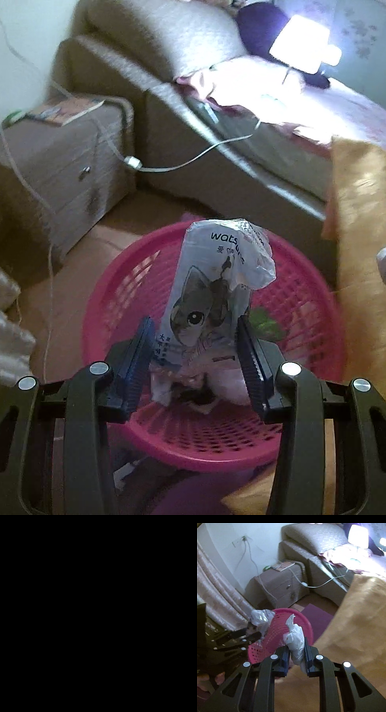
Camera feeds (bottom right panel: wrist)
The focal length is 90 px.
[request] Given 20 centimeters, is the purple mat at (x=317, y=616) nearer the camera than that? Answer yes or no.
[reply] no
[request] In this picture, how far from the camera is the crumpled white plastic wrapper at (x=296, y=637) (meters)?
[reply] 0.10 meters
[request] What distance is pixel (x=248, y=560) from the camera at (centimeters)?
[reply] 75 centimeters
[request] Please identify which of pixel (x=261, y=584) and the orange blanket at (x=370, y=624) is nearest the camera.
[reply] the orange blanket at (x=370, y=624)
